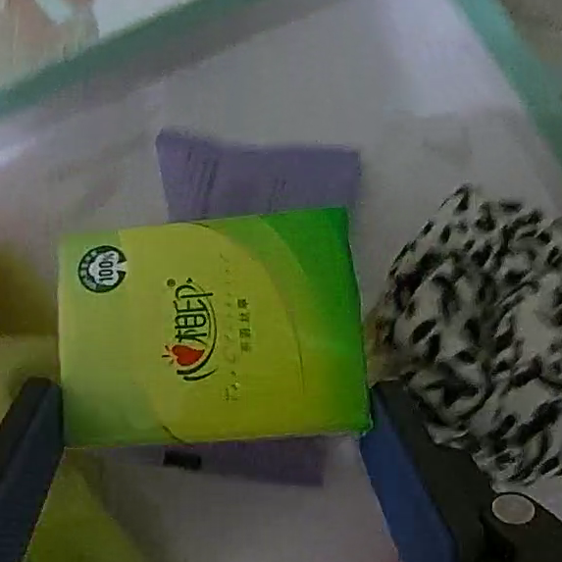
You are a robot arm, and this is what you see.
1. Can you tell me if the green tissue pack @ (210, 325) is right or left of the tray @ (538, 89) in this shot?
left
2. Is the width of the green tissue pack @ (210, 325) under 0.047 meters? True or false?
false
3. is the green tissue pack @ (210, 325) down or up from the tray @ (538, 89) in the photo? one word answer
down
